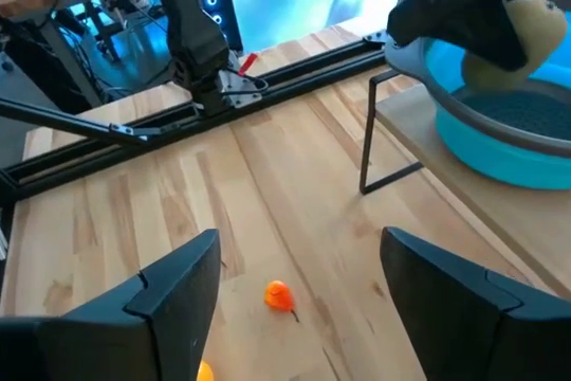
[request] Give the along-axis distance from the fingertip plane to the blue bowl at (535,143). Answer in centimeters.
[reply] 10.2 centimeters
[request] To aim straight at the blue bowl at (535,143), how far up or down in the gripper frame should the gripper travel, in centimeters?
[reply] up 1.0 centimeters
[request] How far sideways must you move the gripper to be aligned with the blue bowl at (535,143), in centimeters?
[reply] right 14.2 centimeters
